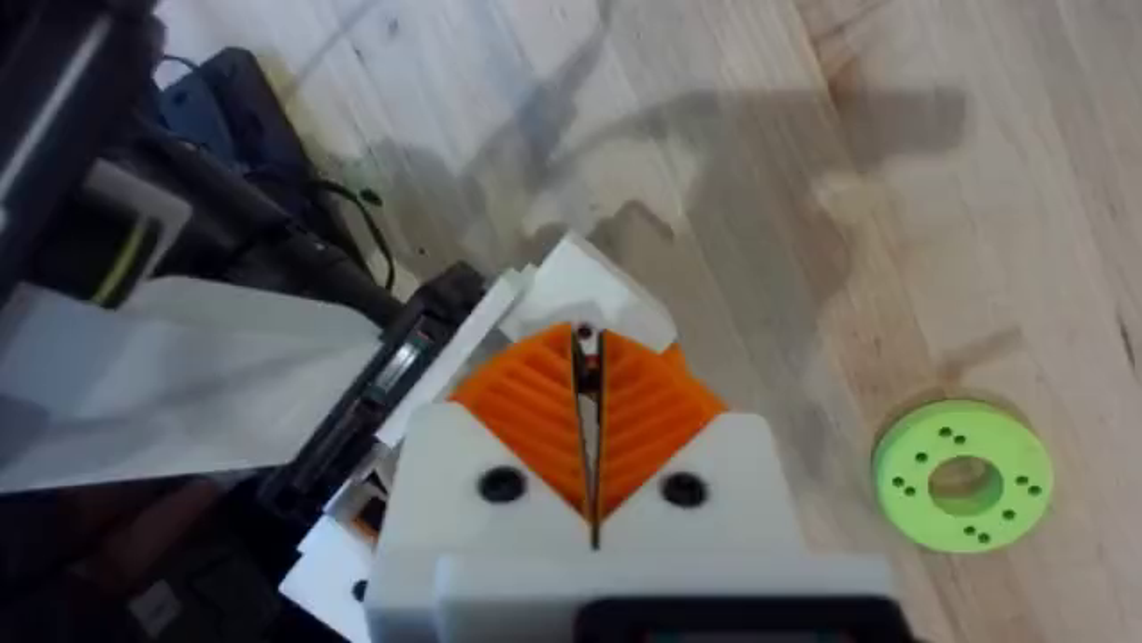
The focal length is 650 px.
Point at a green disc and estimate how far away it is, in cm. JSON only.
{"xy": [960, 463], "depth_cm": 37.4}
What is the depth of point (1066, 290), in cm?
34.1
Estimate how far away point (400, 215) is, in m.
0.40
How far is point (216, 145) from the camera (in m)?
0.40
